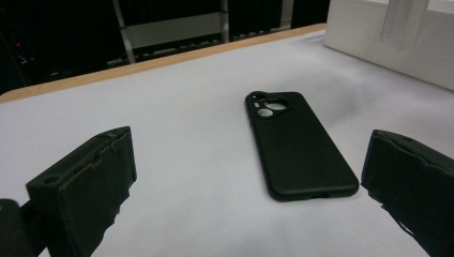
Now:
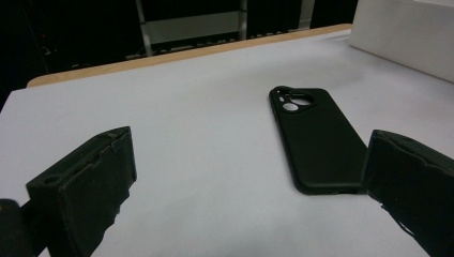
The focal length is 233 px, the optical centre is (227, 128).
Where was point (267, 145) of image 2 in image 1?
[242, 152]
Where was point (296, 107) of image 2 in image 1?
[270, 112]
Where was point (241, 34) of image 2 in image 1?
[224, 35]
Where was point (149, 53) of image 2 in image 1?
[131, 57]
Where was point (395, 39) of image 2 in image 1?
[366, 39]
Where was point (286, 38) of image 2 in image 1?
[264, 40]
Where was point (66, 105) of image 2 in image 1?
[39, 121]
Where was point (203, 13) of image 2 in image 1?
[185, 15]
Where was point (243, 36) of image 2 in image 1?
[226, 37]
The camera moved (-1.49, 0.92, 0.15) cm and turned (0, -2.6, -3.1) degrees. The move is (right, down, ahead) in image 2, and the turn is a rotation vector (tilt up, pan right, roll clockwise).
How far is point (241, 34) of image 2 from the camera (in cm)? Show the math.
Match in image 1: (224, 35)
Lens distortion: small
Corrected for the turn = (224, 35) rotated by (0, 2.6, 3.1) degrees = (240, 35)
Shift in x = 240 − 241 = -1 px, too small to triangulate
Depth by eye ≈ 185.0 cm
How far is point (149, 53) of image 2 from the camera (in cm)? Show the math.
Match in image 1: (131, 57)
Lens distortion: small
Corrected for the turn = (131, 57) rotated by (0, 2.6, 3.1) degrees = (147, 53)
Shift in x = 147 − 149 = -2 px, too small to triangulate
Depth by eye ≈ 162.1 cm
